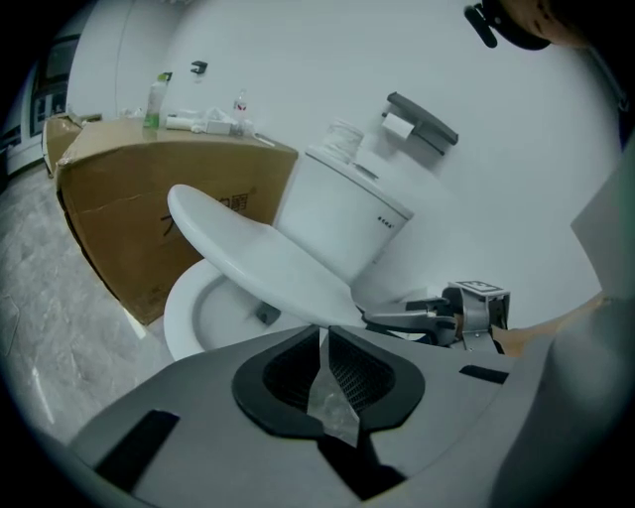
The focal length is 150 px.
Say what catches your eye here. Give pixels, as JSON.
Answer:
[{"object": "bowl", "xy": [197, 314]}]

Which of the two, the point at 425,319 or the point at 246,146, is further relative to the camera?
the point at 246,146

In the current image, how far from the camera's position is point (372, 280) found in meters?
0.78

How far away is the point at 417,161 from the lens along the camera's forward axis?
1.575ft

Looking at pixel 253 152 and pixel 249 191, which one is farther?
pixel 249 191

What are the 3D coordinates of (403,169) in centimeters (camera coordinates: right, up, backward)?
(33.2, 33.7, -51.6)

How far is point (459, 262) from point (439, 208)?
0.28 metres

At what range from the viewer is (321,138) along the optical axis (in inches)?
22.83

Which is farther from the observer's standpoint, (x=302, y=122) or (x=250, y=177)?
(x=302, y=122)

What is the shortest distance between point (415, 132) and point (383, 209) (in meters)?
0.38

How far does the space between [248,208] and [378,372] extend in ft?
2.26

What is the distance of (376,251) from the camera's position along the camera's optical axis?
421 millimetres

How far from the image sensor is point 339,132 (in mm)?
335

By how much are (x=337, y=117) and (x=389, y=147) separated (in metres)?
0.26

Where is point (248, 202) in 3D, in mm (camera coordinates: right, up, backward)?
(-306, 210, -582)

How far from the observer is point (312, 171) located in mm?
402

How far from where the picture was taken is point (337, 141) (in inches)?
13.73

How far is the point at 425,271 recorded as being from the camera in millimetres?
648
